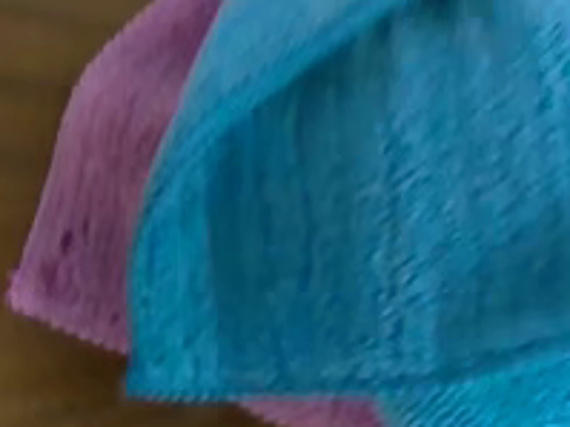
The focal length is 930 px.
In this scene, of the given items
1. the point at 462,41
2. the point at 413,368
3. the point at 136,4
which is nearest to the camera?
the point at 413,368

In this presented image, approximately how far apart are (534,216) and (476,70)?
1.19 inches

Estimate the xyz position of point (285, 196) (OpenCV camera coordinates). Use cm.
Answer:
(0.0, -0.3, 16.6)

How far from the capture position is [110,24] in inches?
8.21

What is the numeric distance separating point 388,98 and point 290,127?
1.8 centimetres

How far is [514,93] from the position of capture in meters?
0.17

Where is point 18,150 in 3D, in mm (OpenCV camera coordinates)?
(-53, -12, 195)

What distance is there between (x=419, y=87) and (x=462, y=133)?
0.038 ft

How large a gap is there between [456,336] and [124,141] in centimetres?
7.6

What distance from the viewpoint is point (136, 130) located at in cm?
18.7

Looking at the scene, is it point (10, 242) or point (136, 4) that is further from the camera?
point (136, 4)

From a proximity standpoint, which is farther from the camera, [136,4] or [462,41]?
[136,4]

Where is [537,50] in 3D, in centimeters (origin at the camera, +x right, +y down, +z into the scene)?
(5.0, -3.2, 18.0)

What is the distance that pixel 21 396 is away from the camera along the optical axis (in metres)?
0.18

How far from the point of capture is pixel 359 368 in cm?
15.4

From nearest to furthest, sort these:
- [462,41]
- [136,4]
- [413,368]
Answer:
[413,368] < [462,41] < [136,4]

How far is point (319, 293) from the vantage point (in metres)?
0.16

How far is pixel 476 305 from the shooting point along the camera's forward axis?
15.9cm

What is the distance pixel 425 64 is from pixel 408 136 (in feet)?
0.05

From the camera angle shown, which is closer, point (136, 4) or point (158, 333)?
point (158, 333)

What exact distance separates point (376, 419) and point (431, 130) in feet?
0.18

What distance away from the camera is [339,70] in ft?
0.56

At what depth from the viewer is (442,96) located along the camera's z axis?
0.17 metres
